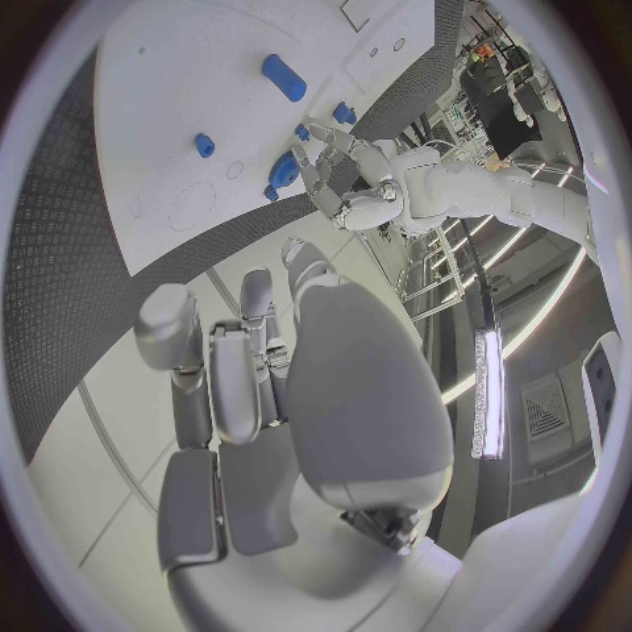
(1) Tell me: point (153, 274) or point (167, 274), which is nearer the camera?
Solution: point (153, 274)
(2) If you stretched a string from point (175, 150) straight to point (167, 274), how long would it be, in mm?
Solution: 182
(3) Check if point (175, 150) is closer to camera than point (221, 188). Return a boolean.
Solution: true
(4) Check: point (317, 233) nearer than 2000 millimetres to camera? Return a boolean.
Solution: true
